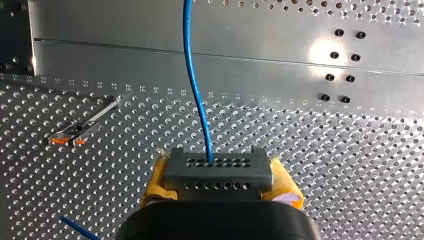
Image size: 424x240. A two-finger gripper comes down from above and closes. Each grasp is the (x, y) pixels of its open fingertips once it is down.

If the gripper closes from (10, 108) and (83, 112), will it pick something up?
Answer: No

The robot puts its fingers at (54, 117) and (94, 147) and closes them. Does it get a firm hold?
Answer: Yes

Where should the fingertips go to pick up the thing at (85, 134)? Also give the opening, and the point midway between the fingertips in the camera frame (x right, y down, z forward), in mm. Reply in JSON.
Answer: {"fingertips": [[61, 111], [86, 152]], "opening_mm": 48, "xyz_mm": [-145, 4, 314]}

